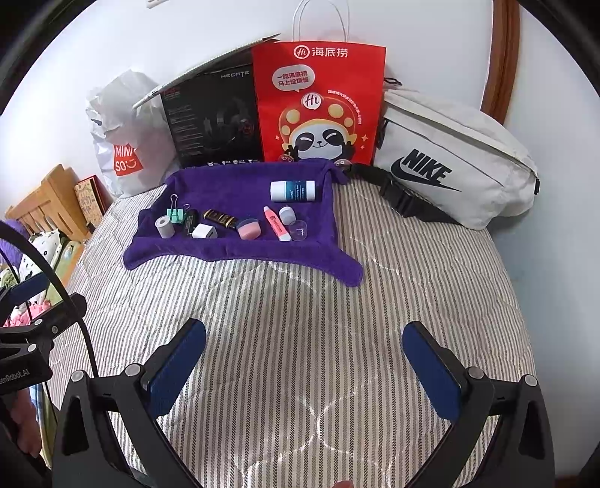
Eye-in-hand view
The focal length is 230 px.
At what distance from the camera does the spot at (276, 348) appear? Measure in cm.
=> Approx. 25.1 cm
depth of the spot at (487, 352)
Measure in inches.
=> Approx. 8.8 in
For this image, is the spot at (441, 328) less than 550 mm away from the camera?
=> Yes
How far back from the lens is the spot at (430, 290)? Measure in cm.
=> Approx. 29.0 cm
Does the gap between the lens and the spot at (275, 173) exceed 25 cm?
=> Yes
